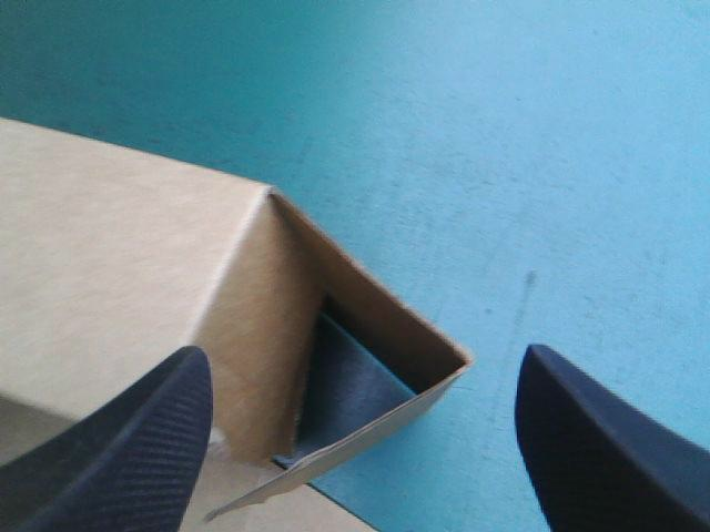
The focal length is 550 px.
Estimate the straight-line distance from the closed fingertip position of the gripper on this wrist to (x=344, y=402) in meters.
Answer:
0.252

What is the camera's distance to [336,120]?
1.410 ft

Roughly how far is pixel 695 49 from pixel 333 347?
361mm

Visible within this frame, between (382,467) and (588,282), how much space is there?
18.6 cm

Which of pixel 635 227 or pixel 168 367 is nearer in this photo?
pixel 168 367

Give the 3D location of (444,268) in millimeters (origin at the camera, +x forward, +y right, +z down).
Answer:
(387, 64, 20)

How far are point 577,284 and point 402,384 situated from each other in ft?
0.455

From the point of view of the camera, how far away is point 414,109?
429mm

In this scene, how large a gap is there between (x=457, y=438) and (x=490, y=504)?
4.2 cm

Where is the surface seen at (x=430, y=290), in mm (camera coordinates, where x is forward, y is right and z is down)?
(383, 54, 35)

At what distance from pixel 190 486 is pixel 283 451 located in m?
0.259

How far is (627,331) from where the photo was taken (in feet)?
1.206

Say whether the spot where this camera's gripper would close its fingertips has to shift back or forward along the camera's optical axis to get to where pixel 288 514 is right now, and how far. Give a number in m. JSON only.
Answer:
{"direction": "forward", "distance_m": 0.219}

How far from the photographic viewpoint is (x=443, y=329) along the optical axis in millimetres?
374

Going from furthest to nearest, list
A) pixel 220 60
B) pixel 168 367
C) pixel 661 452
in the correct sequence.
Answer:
pixel 220 60
pixel 168 367
pixel 661 452

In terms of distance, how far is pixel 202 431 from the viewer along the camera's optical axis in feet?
0.379

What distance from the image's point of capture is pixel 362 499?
1.133ft

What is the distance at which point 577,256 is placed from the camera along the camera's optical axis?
0.385 m

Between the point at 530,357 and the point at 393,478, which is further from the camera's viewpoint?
the point at 393,478

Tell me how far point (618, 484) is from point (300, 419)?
302 millimetres

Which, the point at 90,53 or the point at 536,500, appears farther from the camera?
the point at 90,53

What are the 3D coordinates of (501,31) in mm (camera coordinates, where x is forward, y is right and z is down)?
(447, 120, -169)

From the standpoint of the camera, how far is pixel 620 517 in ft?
0.257

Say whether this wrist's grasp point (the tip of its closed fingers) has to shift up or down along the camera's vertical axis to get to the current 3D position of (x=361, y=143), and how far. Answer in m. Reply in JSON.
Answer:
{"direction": "up", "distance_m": 0.107}

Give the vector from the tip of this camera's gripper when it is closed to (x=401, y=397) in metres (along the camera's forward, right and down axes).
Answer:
(0.241, 0.030, 0.072)

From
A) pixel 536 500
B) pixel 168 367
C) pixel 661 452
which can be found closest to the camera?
pixel 661 452

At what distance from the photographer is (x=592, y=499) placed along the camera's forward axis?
8.7cm
